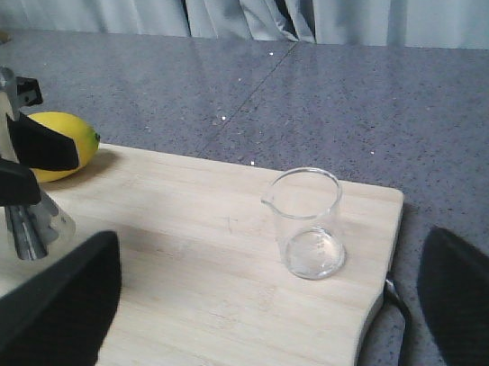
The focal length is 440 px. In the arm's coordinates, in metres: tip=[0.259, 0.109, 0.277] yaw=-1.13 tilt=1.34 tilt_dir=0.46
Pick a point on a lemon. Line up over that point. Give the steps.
Lemon: at (67, 123)
Where the gripper would land: below the image
Gap right in the image ≈ -0.200 m
Gap up in the image ≈ 0.269 m
Image right, in the arm's axes = (cos(yaw), sin(yaw)) = (cos(-1.13), sin(-1.13)) = (0.427, -0.904)
Image up, in the arm's axes = (-sin(yaw), cos(yaw)) = (0.904, 0.427)
Move = gap right * image right + gap up * image up = -0.200 * (0.427, -0.904) + 0.269 * (0.904, 0.427) = (0.158, 0.296) m
New position = tip + move = (0.259, 0.109) + (0.158, 0.296) = (0.417, 0.405) m
Length of the move = sqrt(0.158^2 + 0.296^2) = 0.336 m
Lined up already (within 0.02 m)? 0.336 >= 0.02, so no
